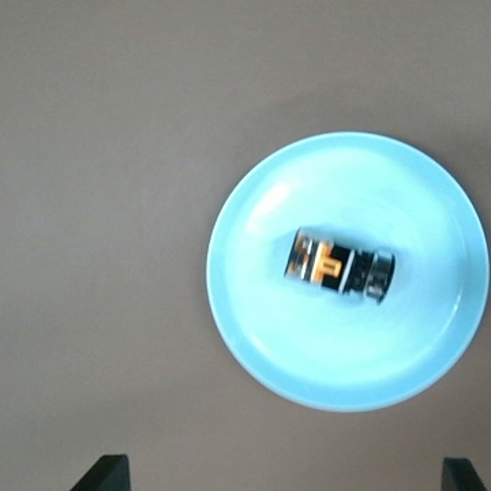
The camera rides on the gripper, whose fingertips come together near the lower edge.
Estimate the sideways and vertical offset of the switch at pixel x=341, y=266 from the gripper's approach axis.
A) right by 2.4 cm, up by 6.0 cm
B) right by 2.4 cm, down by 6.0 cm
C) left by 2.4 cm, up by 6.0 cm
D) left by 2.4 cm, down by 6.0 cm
A

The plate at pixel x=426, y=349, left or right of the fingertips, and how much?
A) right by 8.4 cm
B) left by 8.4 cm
A

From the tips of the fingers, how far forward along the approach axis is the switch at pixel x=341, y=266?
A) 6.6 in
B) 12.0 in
A

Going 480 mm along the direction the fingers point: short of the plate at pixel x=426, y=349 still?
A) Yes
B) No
B

